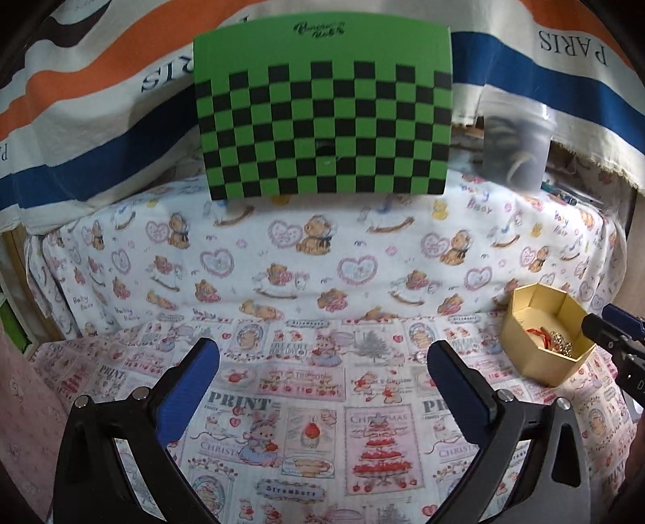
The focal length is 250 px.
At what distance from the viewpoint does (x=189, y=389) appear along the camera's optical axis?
7.5 cm

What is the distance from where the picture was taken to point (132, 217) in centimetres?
19.4

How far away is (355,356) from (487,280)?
16.4 cm

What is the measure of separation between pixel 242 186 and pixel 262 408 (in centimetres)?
16.6

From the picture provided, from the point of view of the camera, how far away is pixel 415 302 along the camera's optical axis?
0.244 meters

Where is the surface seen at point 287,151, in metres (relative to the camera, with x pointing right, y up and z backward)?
(-0.022, 0.076, -0.147)

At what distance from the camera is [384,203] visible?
18.7 cm

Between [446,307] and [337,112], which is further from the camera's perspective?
[446,307]

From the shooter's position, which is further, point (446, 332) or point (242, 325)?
point (242, 325)

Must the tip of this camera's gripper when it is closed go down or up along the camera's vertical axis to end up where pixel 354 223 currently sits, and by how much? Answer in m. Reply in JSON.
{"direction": "up", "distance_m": 0.072}

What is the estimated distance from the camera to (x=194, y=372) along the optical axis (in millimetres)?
81

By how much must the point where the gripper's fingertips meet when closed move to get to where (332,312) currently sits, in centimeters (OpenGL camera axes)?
(1.2, -1.0, -11.9)

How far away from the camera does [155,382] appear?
18.2 cm

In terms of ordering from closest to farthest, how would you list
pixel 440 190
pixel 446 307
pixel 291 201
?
pixel 440 190 → pixel 291 201 → pixel 446 307

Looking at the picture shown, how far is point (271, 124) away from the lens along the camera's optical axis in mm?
136

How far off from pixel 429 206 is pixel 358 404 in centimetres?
16.9

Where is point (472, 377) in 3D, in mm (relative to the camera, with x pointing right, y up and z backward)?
(55, -39, -71)

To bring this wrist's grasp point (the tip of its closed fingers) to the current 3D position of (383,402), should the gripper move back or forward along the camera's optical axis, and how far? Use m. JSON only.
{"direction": "forward", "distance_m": 0.041}

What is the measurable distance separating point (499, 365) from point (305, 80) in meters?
0.285

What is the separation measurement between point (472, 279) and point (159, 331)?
35.5cm

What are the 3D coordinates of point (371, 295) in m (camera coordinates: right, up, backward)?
(0.050, -0.026, -0.240)

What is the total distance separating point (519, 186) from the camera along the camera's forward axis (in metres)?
0.184

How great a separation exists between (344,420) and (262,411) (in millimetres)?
62

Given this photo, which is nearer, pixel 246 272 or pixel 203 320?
pixel 246 272

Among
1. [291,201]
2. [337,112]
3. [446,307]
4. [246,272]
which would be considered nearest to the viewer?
[337,112]

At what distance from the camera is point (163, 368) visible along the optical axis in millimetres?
198

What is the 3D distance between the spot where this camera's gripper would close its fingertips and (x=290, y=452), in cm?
9.4
